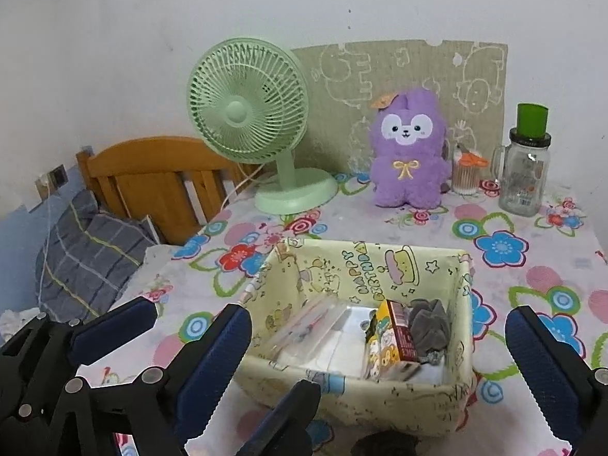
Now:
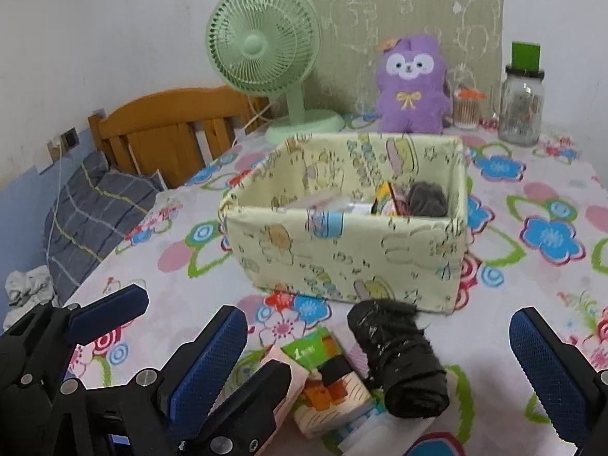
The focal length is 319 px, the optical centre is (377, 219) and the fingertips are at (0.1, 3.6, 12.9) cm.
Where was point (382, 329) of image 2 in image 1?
out of view
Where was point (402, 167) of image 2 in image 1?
[401, 278]
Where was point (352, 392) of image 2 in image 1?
out of view
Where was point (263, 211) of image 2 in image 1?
[260, 364]
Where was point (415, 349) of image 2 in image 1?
out of view
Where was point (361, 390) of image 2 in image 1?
out of view
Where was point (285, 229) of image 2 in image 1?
[285, 383]
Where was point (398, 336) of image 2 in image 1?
out of view
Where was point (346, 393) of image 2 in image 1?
out of view
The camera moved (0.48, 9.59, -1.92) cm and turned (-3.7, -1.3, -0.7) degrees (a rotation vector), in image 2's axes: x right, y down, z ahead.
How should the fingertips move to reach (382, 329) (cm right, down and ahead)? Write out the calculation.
Same point in image 1: out of view, so can't triangulate
Depth by eye ≈ 21.3 cm
Right of the camera ≈ 0.3 cm
Down from the camera ≈ 7.7 cm
From the fingertips = (right, down, depth) − fingertips = (0.3, 7.7, 21.3) − (0.1, 3.6, 12.9) = (0.2, 4.1, 8.4) cm
Between the fingers? no
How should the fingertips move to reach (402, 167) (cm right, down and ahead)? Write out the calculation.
Same point in image 1: (401, 278)
Lens distortion: small
Corrected for the turn = (401, 278) rotated by (3.7, 1.3, 0.7) degrees = (407, 257)
Disparity in y = 257 − 167 = 90 px
Pixels from centre = 257 − 219 = 38 px
Depth = (focal length × move down − pixels from centre × move ahead) / disparity = (319 × 9.59 − 38 × (-1.92)) / 90 = (3059.21 − (-72.96)) / 90 = 3132.17 / 90 = 34.8 cm
Right of the camera = (x − centre x) × depth / focal length = (402 − 377) × 34.8 / 319 = 2.7 cm
Down from the camera = (y − centre y) × depth / focal length = (167 − 219) × 34.8 / 319 = -5.7 cm
From the fingertips = (right, down, depth) − fingertips = (2.7, -5.7, 34.8) − (0.1, 3.6, 12.9) = (2.6, -9.3, 21.9) cm
Between the fingers? no
